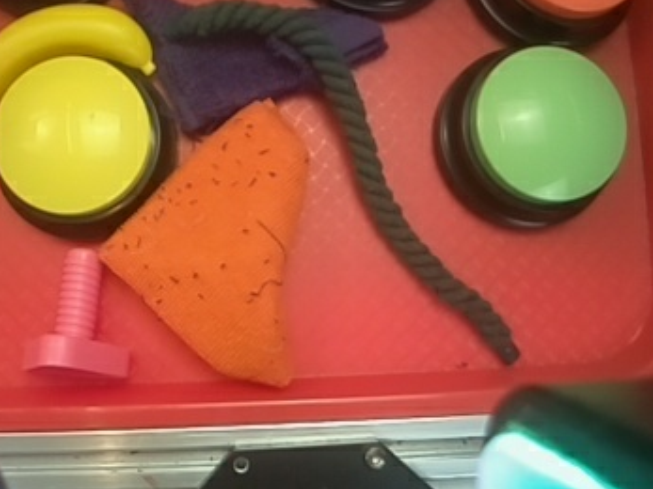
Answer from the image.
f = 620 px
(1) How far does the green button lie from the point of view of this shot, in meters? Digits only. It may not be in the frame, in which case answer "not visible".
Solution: 0.281
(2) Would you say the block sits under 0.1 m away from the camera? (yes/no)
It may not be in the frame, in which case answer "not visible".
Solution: not visible
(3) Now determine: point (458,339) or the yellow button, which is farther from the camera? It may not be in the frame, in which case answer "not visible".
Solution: point (458,339)
